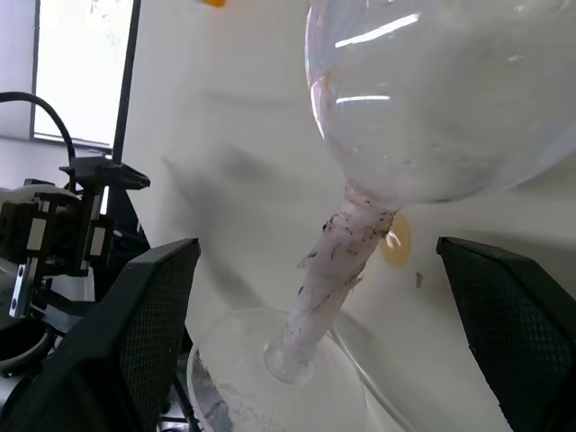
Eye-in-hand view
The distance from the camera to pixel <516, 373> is 7 cm.
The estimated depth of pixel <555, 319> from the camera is 6 cm.
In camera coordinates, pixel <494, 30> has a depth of 8 cm.
